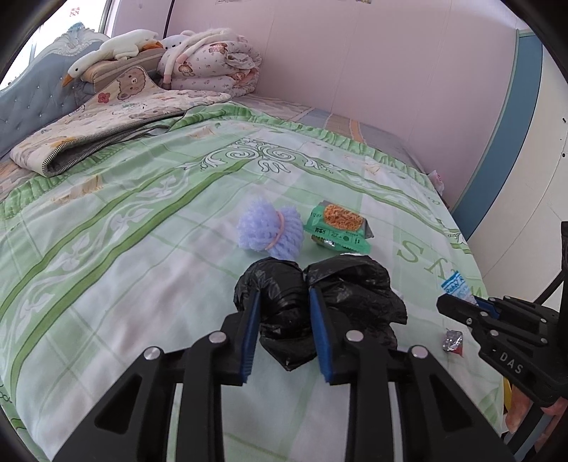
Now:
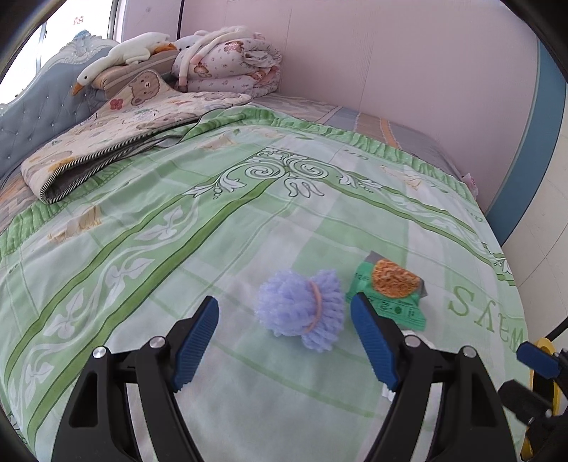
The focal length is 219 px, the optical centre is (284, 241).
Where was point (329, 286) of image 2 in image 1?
[290, 214]
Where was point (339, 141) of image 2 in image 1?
[308, 135]
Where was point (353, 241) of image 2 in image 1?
[312, 202]
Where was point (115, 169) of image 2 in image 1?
[111, 151]
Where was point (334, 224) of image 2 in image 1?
[297, 191]
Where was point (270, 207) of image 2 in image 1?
[246, 178]
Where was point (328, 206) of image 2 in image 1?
[293, 179]
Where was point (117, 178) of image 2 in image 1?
[113, 157]
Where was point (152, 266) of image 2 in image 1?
[152, 213]
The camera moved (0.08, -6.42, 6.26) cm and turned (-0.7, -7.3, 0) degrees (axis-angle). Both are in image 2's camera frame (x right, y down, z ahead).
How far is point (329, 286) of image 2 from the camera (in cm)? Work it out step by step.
In image 1: (290, 214)
Lens distortion: small
Without the rotation = (290, 214) rotated by (0.7, 7.3, 0) degrees = (318, 211)
Parallax in y = 211 - 286 = -75 px
Pixels from centre = 211 - 241 = -30 px
Depth = (focal length * move down - pixels from centre * move ahead) / parallax = (219 * (-6.42) - (-30) * 6.26) / (-75) = (-1405.98 - (-187.8)) / (-75) = -1218.18 / (-75) = 16.2 cm
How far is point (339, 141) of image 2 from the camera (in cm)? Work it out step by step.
In image 1: (308, 135)
Lens distortion: too large to triangulate
Depth by eye ≈ 57.2 cm
